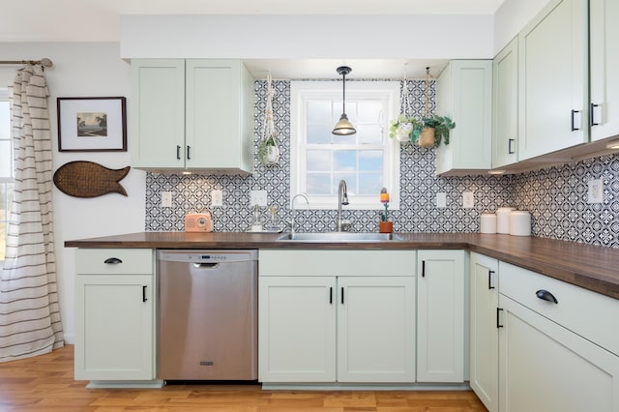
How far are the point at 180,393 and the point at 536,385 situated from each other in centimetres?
189

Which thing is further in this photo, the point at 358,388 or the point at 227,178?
the point at 227,178

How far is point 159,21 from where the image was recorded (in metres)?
2.43

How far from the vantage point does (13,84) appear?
281cm

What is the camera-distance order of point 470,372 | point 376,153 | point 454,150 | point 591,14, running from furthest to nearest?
point 376,153 > point 454,150 > point 470,372 > point 591,14

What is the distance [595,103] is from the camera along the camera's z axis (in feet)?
4.69

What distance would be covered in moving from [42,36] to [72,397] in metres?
2.73

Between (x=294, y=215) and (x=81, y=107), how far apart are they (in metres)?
1.99

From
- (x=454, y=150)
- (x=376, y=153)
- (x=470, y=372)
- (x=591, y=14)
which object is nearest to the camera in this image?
(x=591, y=14)

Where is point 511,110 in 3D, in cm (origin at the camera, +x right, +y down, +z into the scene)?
(124, -59, 211)

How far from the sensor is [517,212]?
243 centimetres

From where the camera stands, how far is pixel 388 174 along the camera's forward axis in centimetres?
284

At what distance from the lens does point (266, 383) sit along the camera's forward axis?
2137 mm

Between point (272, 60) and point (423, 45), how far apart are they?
1066 millimetres

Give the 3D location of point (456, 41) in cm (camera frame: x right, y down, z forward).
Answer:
(103, -115, 240)

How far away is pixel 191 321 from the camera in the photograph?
210cm

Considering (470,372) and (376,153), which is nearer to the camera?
(470,372)

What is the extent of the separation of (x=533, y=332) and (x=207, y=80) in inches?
93.6

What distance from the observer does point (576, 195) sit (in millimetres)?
1988

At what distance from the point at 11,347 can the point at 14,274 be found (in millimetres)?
551

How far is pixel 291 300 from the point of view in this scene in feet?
6.84

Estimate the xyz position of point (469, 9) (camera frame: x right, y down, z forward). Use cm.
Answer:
(109, -134, 234)

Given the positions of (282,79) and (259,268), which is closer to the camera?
(259,268)
